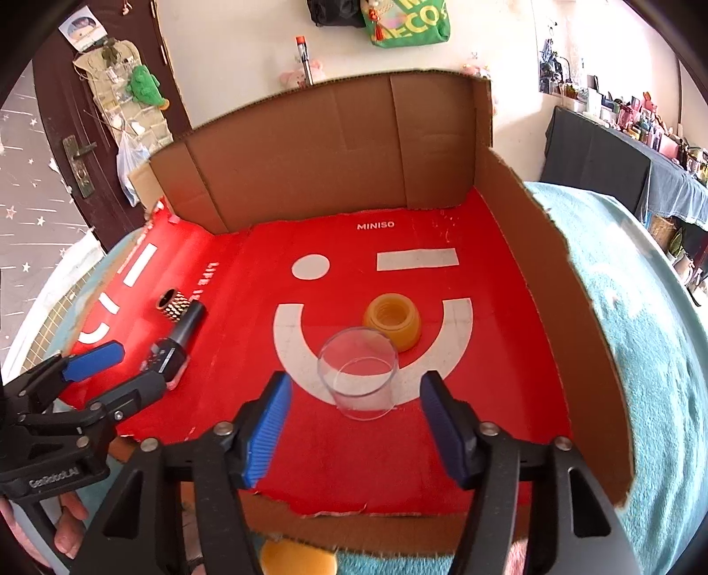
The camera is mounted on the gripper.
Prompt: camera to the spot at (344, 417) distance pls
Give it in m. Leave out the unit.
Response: 0.140

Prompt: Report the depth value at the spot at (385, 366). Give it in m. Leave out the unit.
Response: 0.151

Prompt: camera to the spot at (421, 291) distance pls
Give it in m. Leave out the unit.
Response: 0.190

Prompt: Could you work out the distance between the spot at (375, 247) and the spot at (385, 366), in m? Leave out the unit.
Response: 0.115

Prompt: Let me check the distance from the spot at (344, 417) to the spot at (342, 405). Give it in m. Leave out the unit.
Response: 0.014

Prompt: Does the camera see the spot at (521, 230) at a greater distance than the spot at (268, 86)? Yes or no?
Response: No.

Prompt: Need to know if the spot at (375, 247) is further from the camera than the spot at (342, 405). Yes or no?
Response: Yes.

